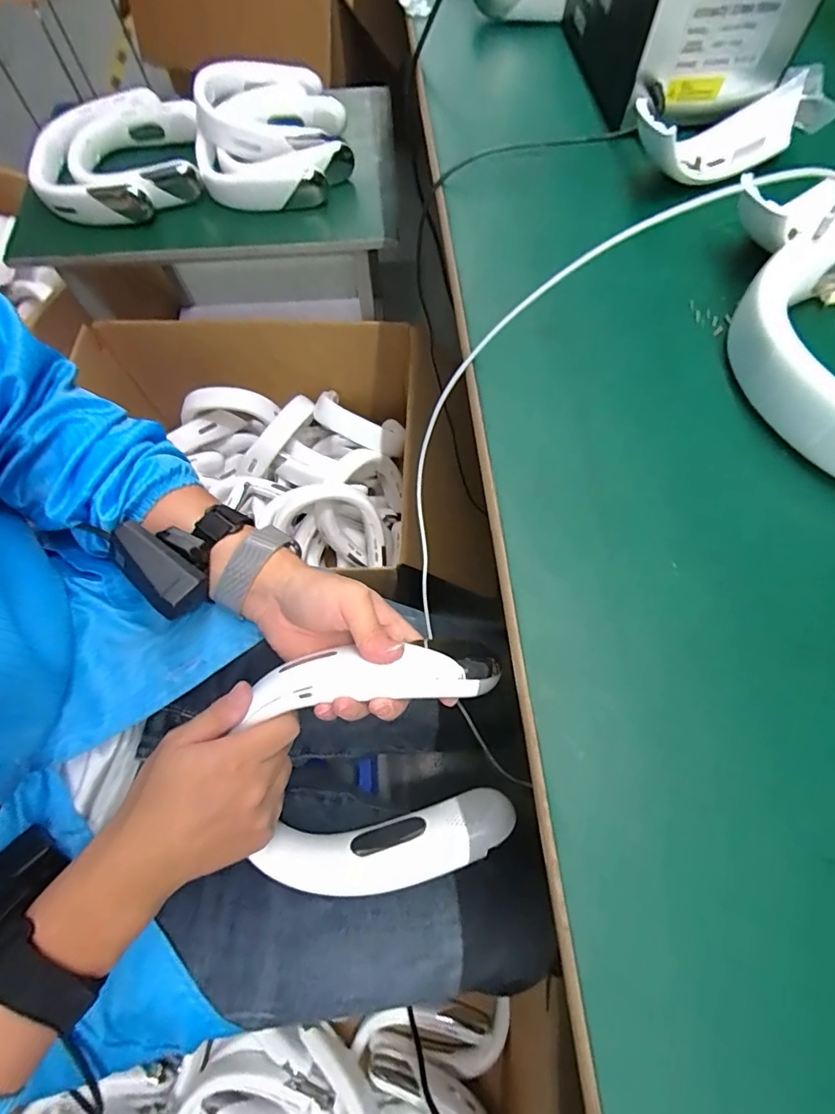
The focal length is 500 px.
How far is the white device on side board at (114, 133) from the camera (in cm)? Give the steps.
Edge pixels: (27, 170), (197, 170)
Real span ≈ 26.4 cm
Span in pixels = 197 − 27 = 170 px
Distance from the camera = focal length × real span / span in pixels = 500 × 26.4 / 170 = 77.6 cm
